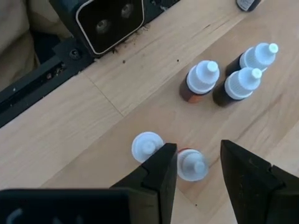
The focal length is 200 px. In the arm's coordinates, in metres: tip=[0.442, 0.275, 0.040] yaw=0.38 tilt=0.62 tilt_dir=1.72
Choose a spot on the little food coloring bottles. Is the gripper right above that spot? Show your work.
Little food coloring bottles: at (199, 79)
Where the gripper would land: (196, 148)
Gap right in the image ≈ -0.001 m
Gap up in the image ≈ 0.039 m
Image right, in the arm's axes = (cos(yaw), sin(yaw)) = (cos(0.38), sin(0.38)) = (0.929, 0.371)
Image up, in the arm's axes = (-sin(yaw), cos(yaw)) = (-0.371, 0.929)
Move = gap right × image right + gap up × image up = -0.001 × (0.929, 0.371) + 0.039 × (-0.371, 0.929) = (-0.015, 0.036) m
Goal = tip + move = (0.442, 0.275) + (-0.015, 0.036) = (0.427, 0.311) m
Distance to move = √((-0.015)² + 0.036²) = 0.039 m
Lined up (within 0.02 m)? 0.039 ≥ 0.02, so no
